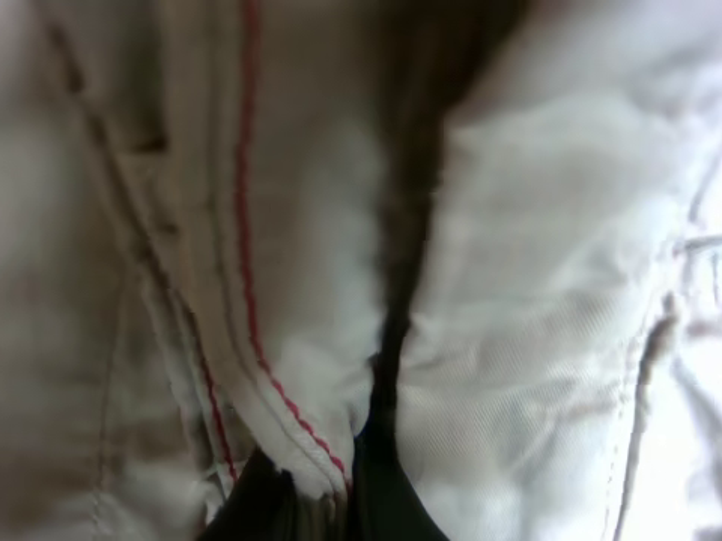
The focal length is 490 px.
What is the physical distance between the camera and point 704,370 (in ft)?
0.432

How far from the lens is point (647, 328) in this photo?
0.414 feet

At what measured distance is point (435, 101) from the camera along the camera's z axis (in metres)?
0.102

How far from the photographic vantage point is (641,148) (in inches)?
4.53

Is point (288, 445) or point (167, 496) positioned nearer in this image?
point (288, 445)

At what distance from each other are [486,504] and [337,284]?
0.069m

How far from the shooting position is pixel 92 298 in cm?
9.5

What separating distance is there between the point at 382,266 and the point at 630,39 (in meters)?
0.072

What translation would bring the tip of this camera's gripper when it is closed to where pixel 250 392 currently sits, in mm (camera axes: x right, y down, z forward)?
(-17, -8, 7)

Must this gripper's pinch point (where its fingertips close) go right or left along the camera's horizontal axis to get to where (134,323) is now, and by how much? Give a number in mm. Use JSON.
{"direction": "left", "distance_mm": 39}

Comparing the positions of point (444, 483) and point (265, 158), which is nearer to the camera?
point (265, 158)

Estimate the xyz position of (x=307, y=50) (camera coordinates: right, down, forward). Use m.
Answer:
(-0.011, -0.043, 0.094)

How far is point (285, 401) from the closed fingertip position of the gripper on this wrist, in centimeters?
1.3

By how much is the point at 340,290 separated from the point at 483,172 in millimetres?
39

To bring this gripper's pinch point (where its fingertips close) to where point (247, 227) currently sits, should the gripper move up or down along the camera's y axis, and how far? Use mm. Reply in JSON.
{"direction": "up", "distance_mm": 43}

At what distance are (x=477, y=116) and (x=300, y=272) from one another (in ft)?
0.162

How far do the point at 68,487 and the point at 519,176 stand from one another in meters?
0.118

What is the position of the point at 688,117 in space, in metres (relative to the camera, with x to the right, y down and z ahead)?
(0.075, -0.035, 0.116)

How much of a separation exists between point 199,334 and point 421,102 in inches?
2.62

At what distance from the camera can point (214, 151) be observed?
94 mm

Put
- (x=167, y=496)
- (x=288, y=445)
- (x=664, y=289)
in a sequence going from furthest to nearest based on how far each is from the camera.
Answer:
(x=664, y=289), (x=167, y=496), (x=288, y=445)

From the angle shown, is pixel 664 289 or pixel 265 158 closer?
pixel 265 158

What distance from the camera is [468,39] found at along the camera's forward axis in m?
0.101

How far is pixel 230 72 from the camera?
9.2 centimetres

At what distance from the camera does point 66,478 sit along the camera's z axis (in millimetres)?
100

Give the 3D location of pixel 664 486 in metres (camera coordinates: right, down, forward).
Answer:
(0.082, 0.059, 0.137)

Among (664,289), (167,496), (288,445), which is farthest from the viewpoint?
(664,289)
